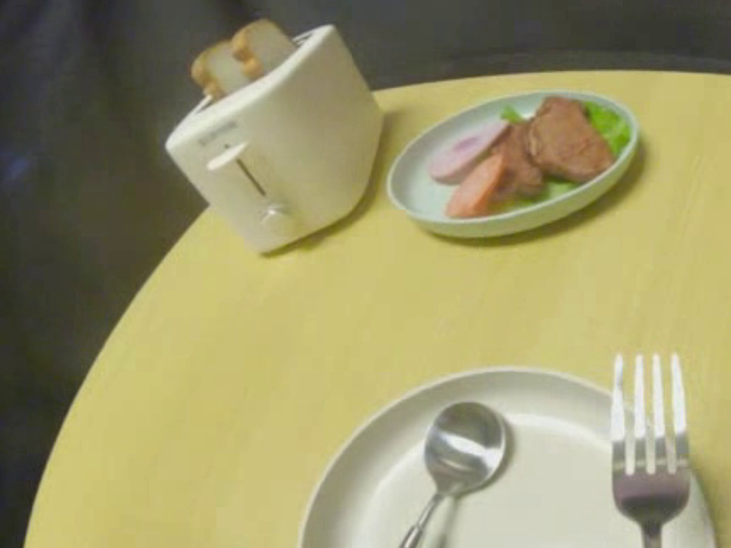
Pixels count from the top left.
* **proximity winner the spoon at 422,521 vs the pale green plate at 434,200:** spoon
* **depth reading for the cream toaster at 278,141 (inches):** 17.9
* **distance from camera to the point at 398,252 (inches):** 18.2
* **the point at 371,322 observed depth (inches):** 16.5
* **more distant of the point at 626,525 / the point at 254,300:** point at 254,300
